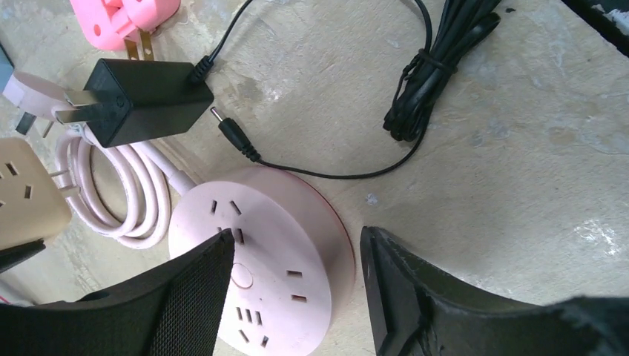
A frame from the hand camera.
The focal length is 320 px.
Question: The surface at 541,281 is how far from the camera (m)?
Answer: About 0.126 m.

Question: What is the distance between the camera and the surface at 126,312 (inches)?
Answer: The depth is 2.4 in.

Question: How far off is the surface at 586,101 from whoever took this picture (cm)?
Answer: It's about 10.4 cm away.

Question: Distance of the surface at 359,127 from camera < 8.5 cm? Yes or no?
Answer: no

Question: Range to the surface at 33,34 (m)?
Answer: Approximately 0.226 m.

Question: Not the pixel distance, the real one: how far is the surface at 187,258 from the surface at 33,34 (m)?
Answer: Somewhere around 0.242 m.

